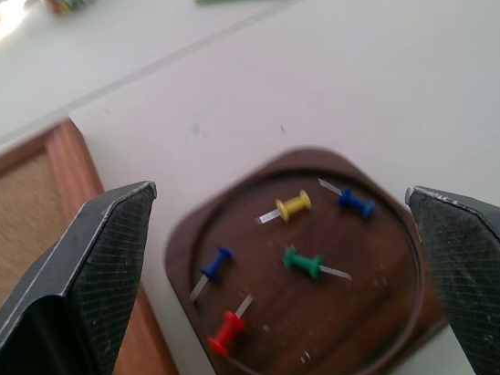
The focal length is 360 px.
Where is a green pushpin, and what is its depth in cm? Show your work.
Location: (313, 265)
Endpoints: (285, 254), (342, 277)
Span in pixels = sqrt((342 - 285)^2 + (277 - 254)^2) = 61 px
Physical span ≈ 2.3 cm
Distance from the camera = focal length * physical span / span in pixels = 360 * 2.3 / 61 = 13.6 cm
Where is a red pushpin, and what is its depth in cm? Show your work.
Location: (234, 325)
Endpoints: (214, 352), (250, 296)
Span in pixels = sqrt((250 - 214)^2 + (352 - 296)^2) = 67 px
Physical span ≈ 2.3 cm
Distance from the camera = focal length * physical span / span in pixels = 360 * 2.3 / 67 = 12.4 cm
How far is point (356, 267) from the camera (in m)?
0.14
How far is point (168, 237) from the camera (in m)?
0.17
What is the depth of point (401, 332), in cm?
11.7
